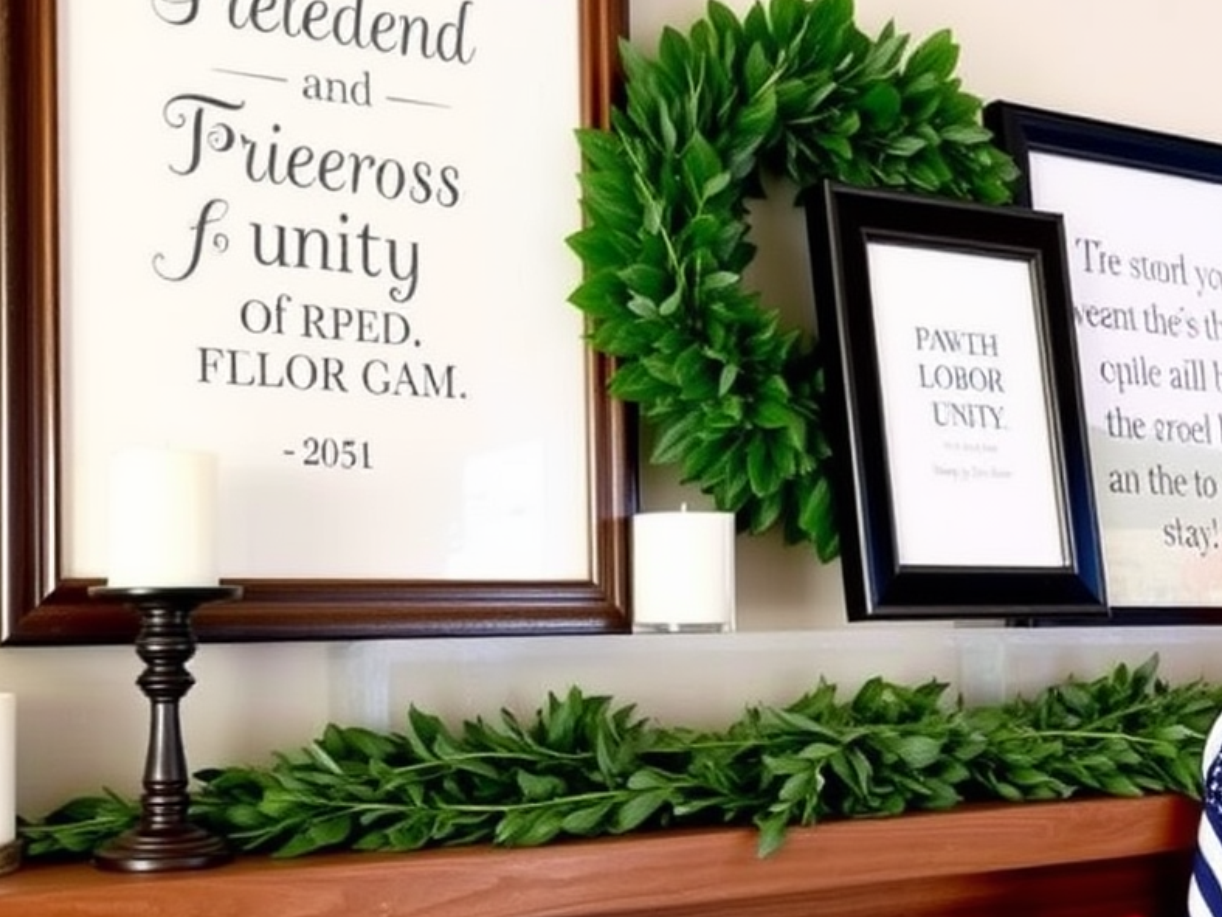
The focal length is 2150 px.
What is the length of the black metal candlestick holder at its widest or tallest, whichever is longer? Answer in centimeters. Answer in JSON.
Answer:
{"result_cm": 18}
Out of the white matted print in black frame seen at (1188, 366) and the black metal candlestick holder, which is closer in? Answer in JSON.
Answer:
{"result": "black metal candlestick holder"}
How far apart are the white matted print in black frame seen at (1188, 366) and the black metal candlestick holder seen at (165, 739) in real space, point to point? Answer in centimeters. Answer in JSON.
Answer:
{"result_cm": 104}
